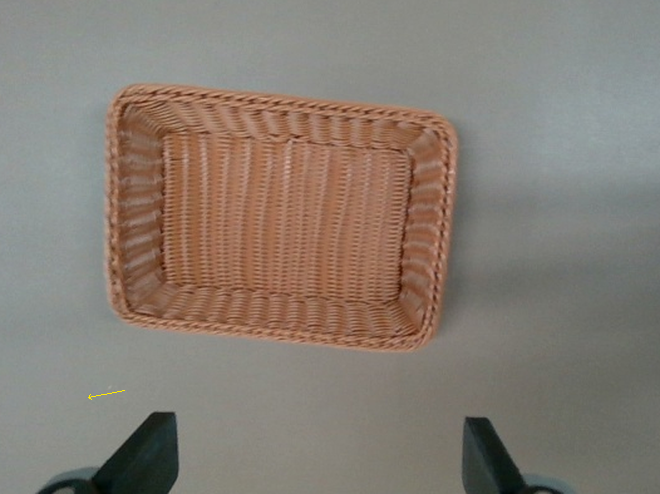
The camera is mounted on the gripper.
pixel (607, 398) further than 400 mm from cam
yes
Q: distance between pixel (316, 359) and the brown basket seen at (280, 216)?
174 mm
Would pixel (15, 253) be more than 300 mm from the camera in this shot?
yes
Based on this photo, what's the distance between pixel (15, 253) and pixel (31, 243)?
23 mm
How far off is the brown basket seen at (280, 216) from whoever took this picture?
550 mm
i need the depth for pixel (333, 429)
587 mm
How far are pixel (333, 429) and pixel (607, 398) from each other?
335 mm
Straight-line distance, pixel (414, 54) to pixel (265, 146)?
189 mm
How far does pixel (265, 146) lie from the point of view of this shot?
539 mm
